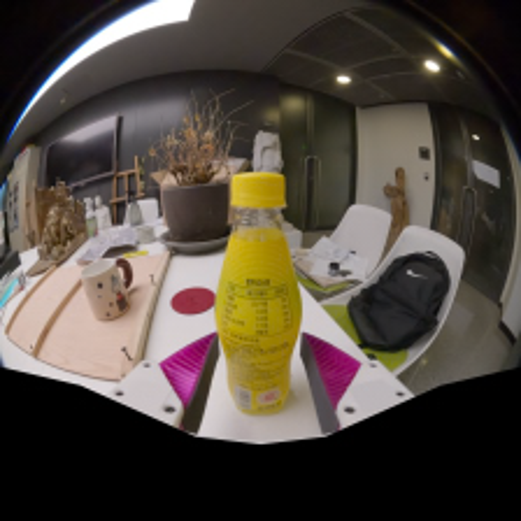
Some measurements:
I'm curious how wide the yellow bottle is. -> 5.2 cm
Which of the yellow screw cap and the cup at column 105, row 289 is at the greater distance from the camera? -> the cup
